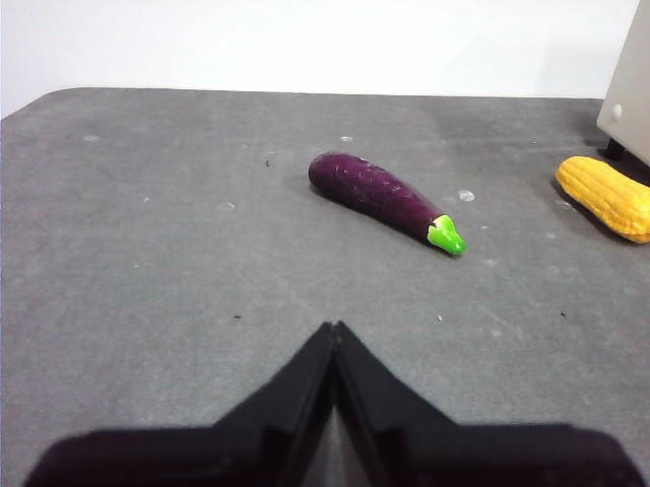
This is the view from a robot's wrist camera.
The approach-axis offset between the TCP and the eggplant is 27.4 centimetres.
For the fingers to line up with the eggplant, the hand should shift 4.0 centimetres to the right.
